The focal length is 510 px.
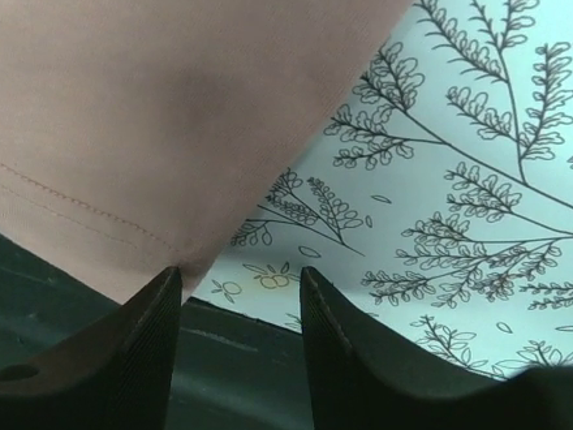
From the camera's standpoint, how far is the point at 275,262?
150 millimetres

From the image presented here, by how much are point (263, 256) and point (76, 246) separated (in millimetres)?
57

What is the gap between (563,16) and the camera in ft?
0.319

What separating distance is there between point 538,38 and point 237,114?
0.205 ft

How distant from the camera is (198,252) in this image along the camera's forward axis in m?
0.145

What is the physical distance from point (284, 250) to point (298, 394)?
0.073 metres

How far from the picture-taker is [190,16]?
0.106 m

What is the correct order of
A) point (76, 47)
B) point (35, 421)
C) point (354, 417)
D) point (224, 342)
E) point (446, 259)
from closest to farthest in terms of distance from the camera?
point (35, 421), point (354, 417), point (76, 47), point (446, 259), point (224, 342)

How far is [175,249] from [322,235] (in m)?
0.042

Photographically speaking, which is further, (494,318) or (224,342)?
(224,342)

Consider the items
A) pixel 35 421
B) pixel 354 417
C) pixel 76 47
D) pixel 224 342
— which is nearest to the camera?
pixel 35 421

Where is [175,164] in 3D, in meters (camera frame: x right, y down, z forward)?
(-0.029, -0.013, 0.131)

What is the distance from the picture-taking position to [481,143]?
11.6 cm

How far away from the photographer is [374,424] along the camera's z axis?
0.064 meters

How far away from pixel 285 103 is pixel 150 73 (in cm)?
3.2

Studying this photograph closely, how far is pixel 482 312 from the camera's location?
0.149m

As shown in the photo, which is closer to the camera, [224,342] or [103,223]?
[103,223]

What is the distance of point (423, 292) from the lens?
0.486ft

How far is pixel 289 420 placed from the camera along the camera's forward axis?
0.206m

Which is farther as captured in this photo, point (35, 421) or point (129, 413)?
point (129, 413)

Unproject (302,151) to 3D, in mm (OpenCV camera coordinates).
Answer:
(4, -15, 124)

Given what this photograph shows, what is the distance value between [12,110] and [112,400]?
9.2 centimetres

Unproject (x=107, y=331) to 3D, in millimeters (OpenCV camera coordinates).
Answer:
(-34, 22, 94)
